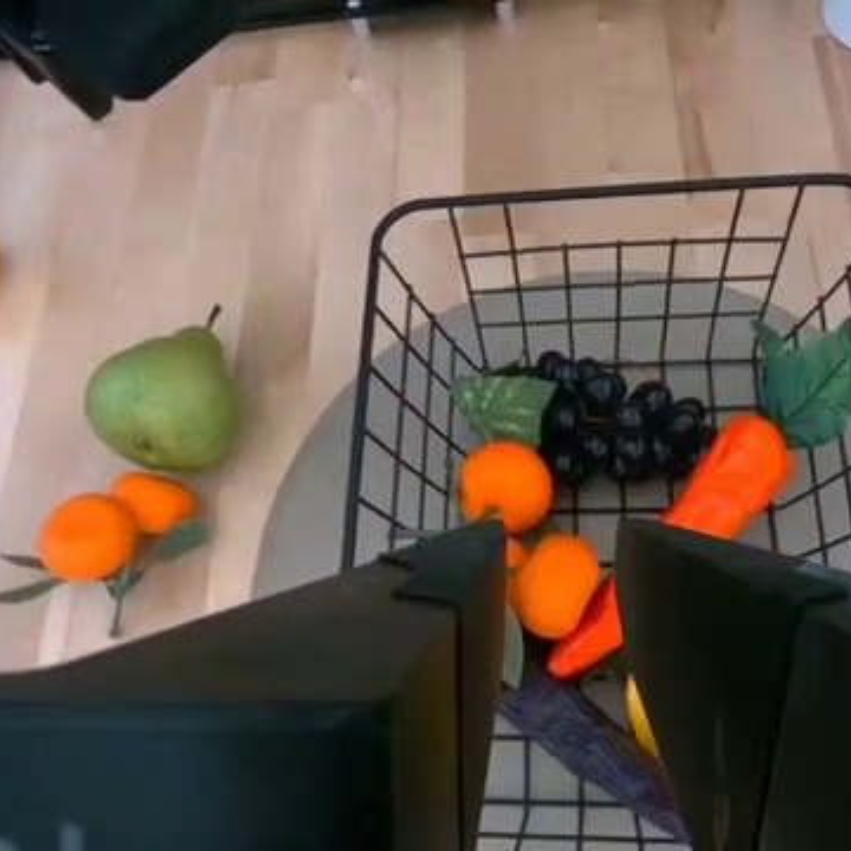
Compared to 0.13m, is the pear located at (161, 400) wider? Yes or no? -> No
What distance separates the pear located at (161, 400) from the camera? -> 0.394m
